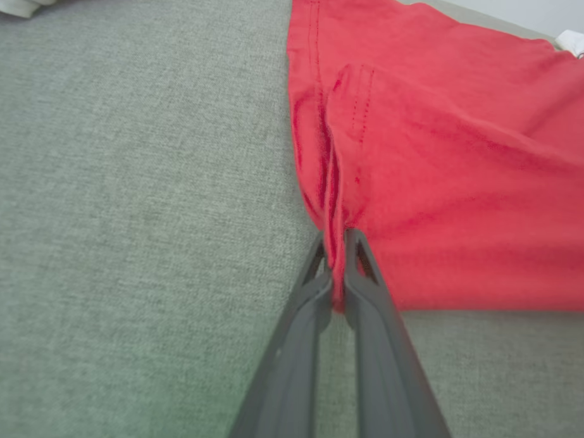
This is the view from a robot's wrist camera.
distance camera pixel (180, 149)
Its depth is about 14.0 centimetres.

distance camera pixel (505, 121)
Its depth is about 17.0 centimetres.

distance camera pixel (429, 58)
Its depth is about 19.9 centimetres.

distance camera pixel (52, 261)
Its depth is about 11.4 centimetres.

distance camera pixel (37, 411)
Its depth is about 9.4 centimetres.

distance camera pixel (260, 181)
Its depth is about 13.5 centimetres.

